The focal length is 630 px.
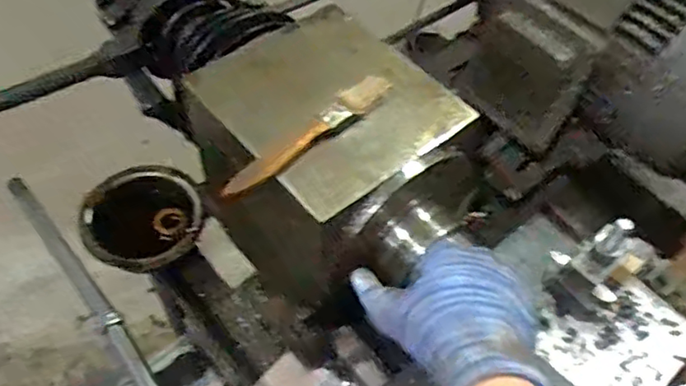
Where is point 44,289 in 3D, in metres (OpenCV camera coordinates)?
(-0.683, 0.221, 1.467)

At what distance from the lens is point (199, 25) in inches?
22.99

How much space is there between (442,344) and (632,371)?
0.189 metres

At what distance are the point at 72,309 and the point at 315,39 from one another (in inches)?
45.99

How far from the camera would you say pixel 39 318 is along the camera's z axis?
1442 millimetres

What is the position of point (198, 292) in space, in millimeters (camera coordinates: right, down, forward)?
(-164, 113, 719)

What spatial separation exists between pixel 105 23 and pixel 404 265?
43.6 centimetres

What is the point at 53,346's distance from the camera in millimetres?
1411

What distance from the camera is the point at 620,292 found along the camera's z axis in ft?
1.622

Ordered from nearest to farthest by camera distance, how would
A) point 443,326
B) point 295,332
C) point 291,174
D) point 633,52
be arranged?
point 443,326 < point 291,174 < point 633,52 < point 295,332

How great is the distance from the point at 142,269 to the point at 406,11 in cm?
42.8

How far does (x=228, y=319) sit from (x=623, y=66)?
497 mm

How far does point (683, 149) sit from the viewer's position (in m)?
0.611

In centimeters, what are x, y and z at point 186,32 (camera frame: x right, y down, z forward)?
(-14.4, -14.8, 58.2)

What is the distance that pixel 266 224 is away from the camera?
70.0 centimetres

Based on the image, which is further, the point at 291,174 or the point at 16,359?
the point at 16,359

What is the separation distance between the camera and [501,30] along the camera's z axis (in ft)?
2.123

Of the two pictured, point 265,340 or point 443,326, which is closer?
point 443,326

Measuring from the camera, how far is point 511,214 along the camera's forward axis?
81.8 centimetres

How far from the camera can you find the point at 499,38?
657 millimetres

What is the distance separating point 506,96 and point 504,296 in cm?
36.4

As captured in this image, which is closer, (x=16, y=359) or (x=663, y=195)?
(x=663, y=195)

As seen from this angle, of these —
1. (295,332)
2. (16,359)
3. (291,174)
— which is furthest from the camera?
(16,359)
